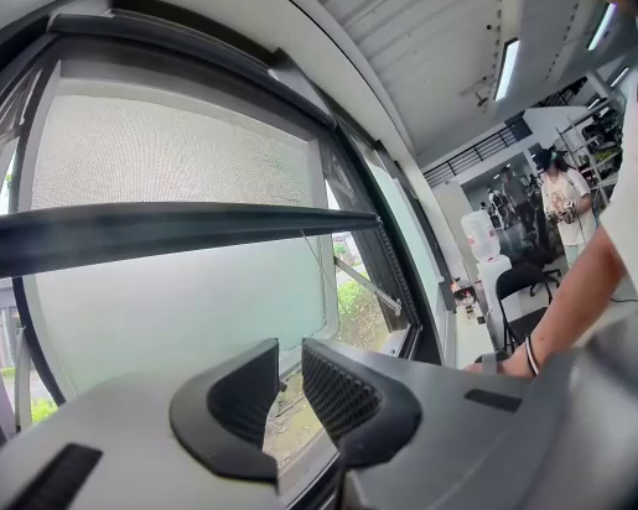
Relative to the camera, the point at (354, 129) is deeper than the point at (191, 261) by one hundred forty-six centimetres.
From the camera's viewpoint, the farther of the point at (253, 134) and the blind fabric at (170, 145) is the point at (253, 134).
From the lens, the point at (432, 359) is about fifty-six centimetres away.
The point at (415, 119) and the point at (446, 218) differ in depth, and the closer of them is the point at (415, 119).
The point at (206, 181) appears at a camera distance of thirty-six centimetres.
